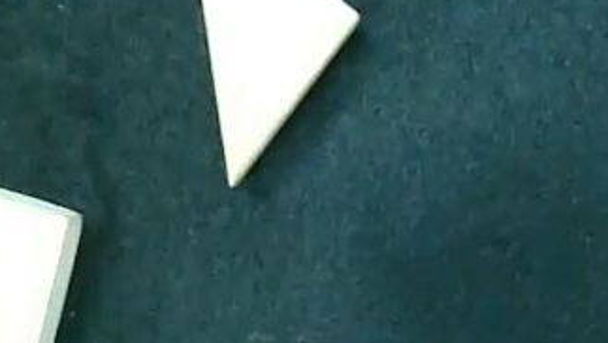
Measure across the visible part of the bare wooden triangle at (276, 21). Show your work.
Physical span ≈ 2.4 cm
Opposite edges: (204, 33), (354, 9)
Span in pixels = √((354 - 204)² + (33 - 9)²) = 152 px
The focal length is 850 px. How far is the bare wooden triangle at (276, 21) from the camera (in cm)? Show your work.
Depth = focal length × physical span / span in pixels = 850 × 2.4 / 152 = 13.4 cm
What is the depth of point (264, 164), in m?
0.147
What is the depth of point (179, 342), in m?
0.151
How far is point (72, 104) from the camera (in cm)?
14.6
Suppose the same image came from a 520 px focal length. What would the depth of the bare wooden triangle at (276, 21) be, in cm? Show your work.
Depth = focal length × physical span / span in pixels = 520 × 2.4 / 152 = 8.2 cm
